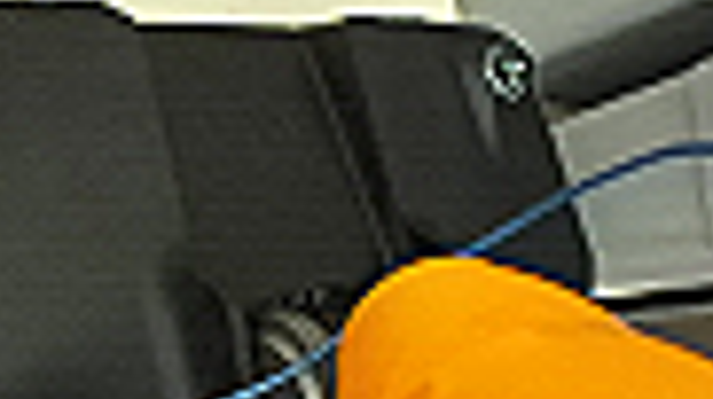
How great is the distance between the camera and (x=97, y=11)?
0.483 metres

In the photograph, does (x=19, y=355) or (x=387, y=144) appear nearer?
(x=19, y=355)

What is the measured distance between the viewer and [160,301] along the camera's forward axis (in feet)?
1.423

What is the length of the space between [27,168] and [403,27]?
1.199 feet

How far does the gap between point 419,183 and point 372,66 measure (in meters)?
0.109

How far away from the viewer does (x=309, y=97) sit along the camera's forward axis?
627 mm

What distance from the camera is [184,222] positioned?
0.466m

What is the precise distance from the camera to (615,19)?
924mm

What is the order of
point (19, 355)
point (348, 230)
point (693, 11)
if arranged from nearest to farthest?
1. point (19, 355)
2. point (348, 230)
3. point (693, 11)

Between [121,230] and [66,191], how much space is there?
4.2cm

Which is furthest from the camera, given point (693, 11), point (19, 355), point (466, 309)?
point (693, 11)

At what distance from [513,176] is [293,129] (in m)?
0.220

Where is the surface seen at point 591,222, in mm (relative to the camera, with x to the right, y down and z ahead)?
(272, 30, 888)

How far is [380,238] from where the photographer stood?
1.965 feet

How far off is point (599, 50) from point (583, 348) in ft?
2.943

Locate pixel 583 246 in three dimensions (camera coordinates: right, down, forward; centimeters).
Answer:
(21.5, 4.7, 72.5)

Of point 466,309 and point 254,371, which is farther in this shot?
point 254,371

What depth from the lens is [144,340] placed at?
422 mm

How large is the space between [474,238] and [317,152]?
15.0cm

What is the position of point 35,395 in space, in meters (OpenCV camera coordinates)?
(-0.183, 0.112, 0.378)

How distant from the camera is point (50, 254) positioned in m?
0.412

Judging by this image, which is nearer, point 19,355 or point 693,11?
point 19,355

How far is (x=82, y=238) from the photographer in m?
0.426
